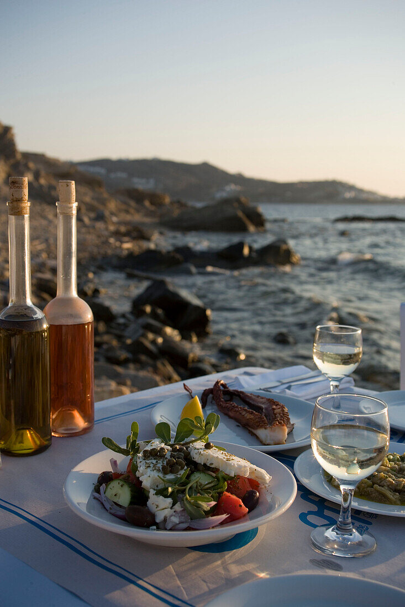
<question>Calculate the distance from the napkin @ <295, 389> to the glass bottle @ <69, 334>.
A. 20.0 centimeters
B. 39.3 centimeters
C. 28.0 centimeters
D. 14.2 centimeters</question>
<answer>B</answer>
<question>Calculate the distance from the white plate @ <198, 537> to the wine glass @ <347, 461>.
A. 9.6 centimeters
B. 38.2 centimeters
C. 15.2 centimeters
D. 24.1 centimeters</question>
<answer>C</answer>
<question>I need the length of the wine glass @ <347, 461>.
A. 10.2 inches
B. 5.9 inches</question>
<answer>B</answer>
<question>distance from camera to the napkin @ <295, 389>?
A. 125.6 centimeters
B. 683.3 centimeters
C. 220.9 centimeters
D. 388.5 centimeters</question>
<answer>A</answer>
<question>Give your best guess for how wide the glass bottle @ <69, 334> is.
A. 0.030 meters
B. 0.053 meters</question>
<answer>B</answer>
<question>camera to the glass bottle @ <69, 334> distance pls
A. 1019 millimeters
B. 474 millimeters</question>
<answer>A</answer>
